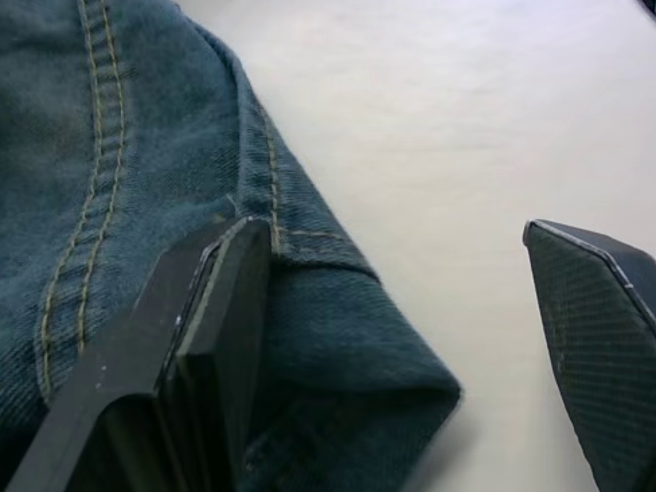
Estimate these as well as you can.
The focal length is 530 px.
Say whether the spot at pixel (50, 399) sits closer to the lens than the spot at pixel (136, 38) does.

yes

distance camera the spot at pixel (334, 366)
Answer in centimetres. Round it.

approx. 9 cm

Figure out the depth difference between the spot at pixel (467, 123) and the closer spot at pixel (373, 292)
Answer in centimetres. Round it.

approx. 5 cm

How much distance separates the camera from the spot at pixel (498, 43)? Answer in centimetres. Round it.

approx. 18 cm

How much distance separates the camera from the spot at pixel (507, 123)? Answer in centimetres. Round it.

approx. 16 cm

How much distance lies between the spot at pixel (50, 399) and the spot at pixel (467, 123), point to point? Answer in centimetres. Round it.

approx. 13 cm

